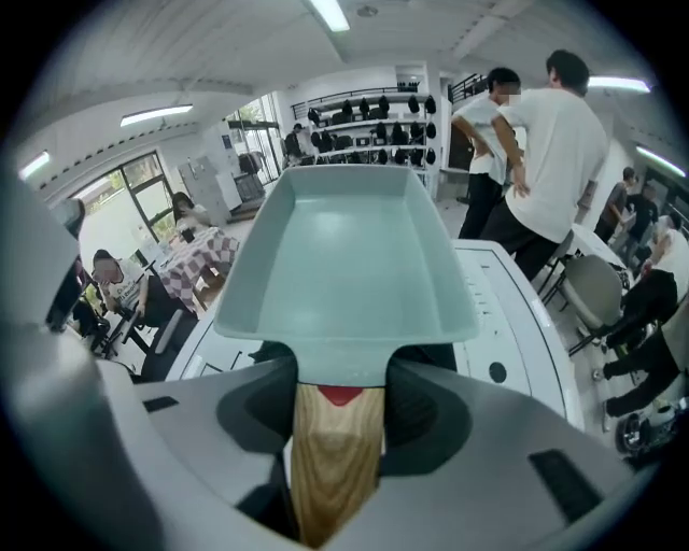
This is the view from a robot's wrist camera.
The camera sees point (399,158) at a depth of 2.29 m.
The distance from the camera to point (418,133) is 2.02 m.
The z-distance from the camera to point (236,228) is 3.25 m.
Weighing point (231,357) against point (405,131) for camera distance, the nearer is point (231,357).
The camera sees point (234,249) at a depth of 1.27 m.
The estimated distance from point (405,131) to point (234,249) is 2.95 m.
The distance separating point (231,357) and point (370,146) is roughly 3.12 m.
